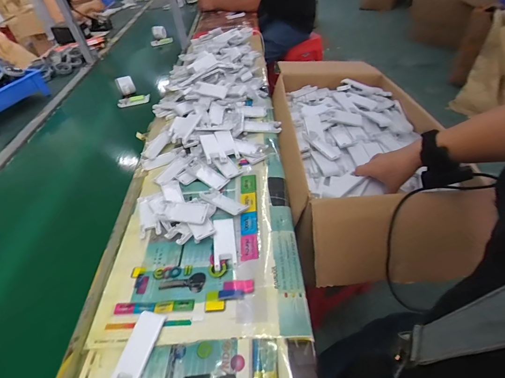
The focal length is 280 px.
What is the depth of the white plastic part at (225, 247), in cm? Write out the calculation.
Endpoints: (215, 220), (218, 270)
True size ≈ 8.9 cm
Apparent size = √((218 − 215)² + (270 − 220)²) = 50 px
Distance from the camera = focal length × true size ÷ apparent size = 280 × 8.9 ÷ 50 = 49.8 cm
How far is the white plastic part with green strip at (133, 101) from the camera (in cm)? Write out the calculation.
Endpoints: (117, 104), (149, 97)
True size ≈ 11.7 cm
Apparent size = √((149 − 117)² + (104 − 97)²) = 33 px
Distance from the camera = focal length × true size ÷ apparent size = 280 × 11.7 ÷ 33 = 99.3 cm
